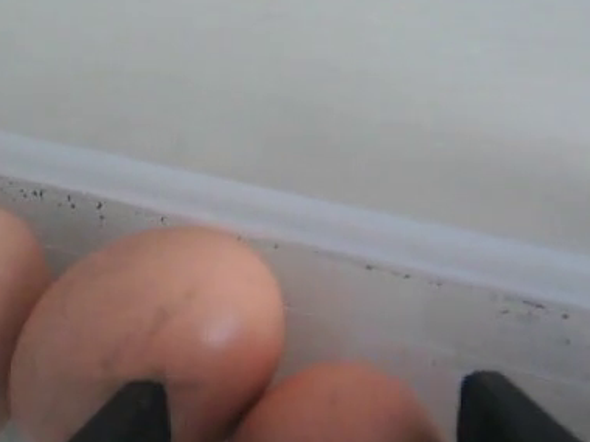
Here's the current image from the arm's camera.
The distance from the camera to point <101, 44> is 185 millimetres.
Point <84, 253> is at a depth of 181 millimetres.
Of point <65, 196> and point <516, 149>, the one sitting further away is point <65, 196>.
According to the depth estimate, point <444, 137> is 162 millimetres from the camera.
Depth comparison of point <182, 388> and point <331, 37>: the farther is point <331, 37>.
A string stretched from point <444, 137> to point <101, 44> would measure 85 millimetres.
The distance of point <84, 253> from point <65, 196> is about 15 millimetres.
